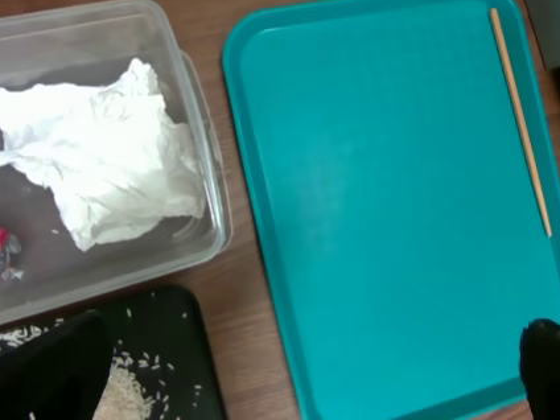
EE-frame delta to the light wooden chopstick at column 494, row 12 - right: 18.3 cm, up: 3.7 cm and forward: 40.5 cm
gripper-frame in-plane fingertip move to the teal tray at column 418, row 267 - right: 9.7 cm and down: 18.3 cm
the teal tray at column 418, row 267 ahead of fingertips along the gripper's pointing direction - 26.7 cm
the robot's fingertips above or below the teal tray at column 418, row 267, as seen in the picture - below
